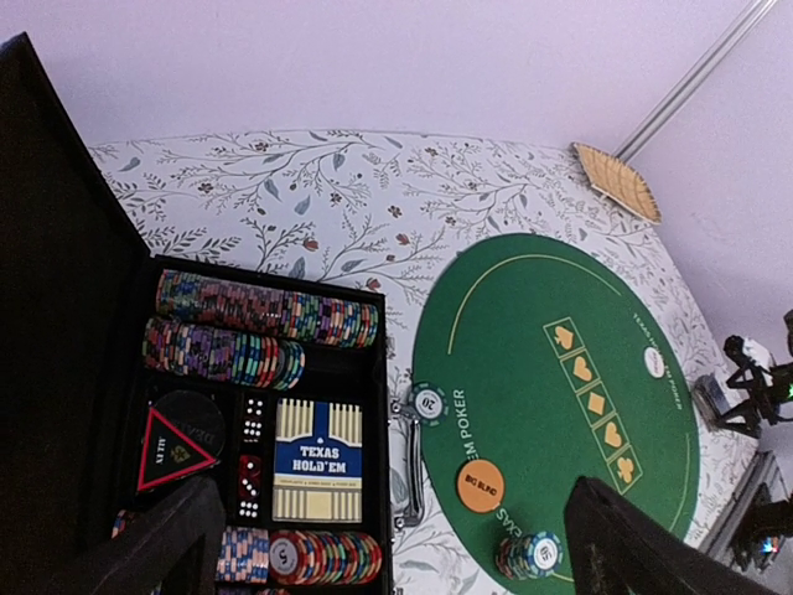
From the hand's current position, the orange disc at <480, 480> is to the right.
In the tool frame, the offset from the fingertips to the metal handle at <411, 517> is 0.6 in right, 8.1 in down and 5.4 in forward.
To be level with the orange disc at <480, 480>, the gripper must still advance 7.1 in.
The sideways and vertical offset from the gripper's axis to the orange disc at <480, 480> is 3.0 in right and 8.4 in down.
